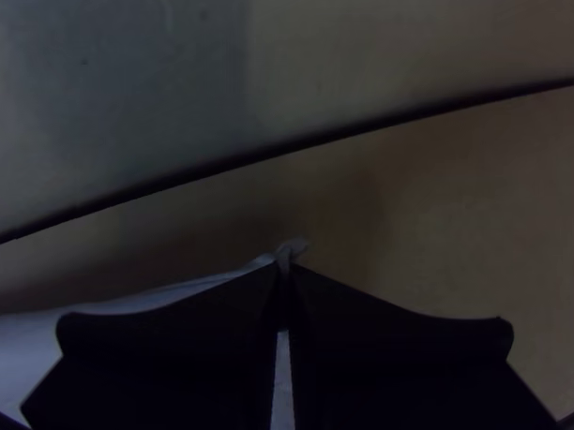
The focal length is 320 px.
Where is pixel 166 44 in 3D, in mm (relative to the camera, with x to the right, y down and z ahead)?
(-46, -64, 104)

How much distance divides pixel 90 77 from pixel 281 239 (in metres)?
0.118

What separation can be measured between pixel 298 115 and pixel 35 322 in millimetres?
210

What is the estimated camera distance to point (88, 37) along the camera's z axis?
0.288 ft

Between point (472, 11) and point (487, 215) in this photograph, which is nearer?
point (472, 11)

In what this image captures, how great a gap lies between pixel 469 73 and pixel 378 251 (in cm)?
11.9

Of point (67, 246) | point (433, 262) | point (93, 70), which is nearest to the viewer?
point (93, 70)

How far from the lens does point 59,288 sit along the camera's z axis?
0.553ft

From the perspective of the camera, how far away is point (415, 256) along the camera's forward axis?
151mm

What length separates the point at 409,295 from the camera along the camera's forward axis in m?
0.147

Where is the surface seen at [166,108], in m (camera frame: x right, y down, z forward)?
(-0.057, -0.049, 0.138)

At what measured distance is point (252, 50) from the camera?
11.8cm

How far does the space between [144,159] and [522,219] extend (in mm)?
219

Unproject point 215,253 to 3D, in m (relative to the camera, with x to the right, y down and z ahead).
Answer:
(-0.037, 0.020, 0.164)

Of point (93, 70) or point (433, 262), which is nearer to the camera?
point (93, 70)

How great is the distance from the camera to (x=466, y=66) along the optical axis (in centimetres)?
15.0

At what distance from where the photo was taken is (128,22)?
8.9 centimetres

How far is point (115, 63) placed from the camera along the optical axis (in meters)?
0.104

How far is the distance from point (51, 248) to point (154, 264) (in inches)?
3.49

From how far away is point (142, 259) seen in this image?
16.7cm

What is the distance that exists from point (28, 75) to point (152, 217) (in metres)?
0.105

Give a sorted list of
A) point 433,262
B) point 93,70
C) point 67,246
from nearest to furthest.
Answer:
point 93,70 → point 433,262 → point 67,246

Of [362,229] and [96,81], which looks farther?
[362,229]
